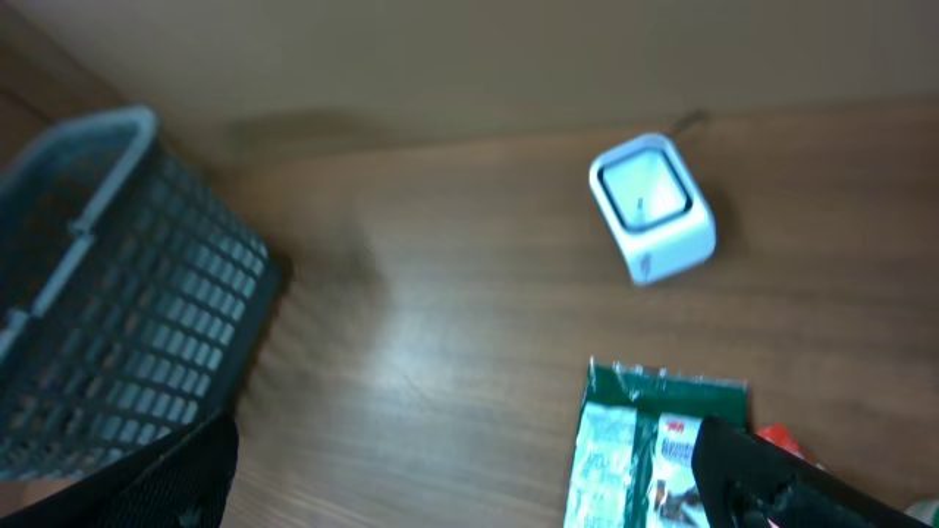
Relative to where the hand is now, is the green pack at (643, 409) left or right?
right

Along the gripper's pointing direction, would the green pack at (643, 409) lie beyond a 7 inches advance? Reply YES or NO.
YES

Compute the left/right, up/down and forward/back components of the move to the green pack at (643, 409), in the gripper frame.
6.4 inches right; 9.2 inches down; 10.7 inches forward

